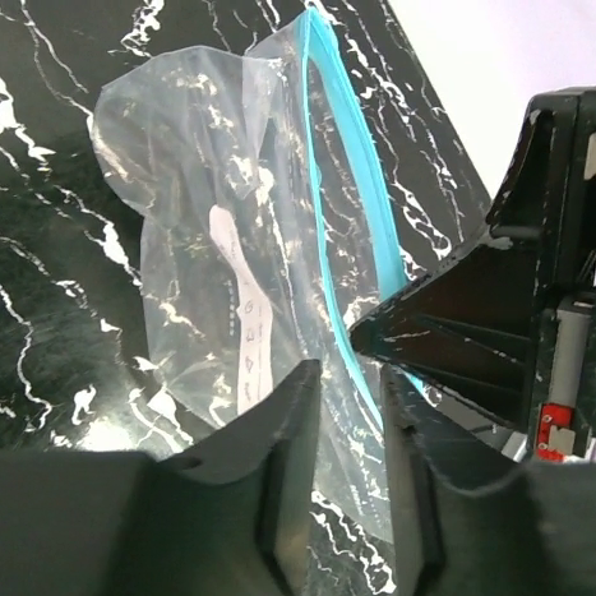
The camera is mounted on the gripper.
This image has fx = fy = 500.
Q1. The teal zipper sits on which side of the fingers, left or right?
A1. Left.

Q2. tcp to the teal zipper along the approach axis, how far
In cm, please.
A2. 8.9 cm.

